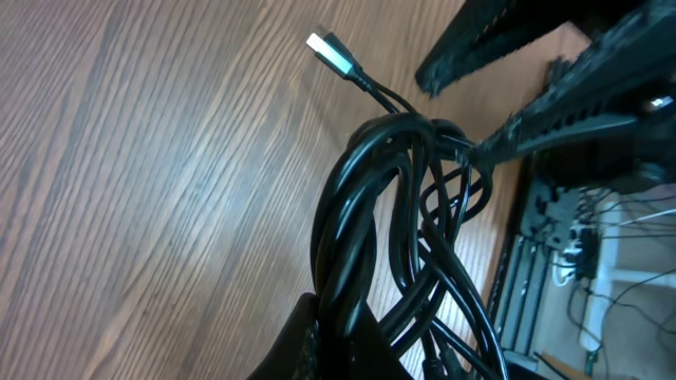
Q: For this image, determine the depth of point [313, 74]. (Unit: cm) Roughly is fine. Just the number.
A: 38
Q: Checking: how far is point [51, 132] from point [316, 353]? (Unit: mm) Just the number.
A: 356
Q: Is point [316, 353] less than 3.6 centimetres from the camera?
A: no
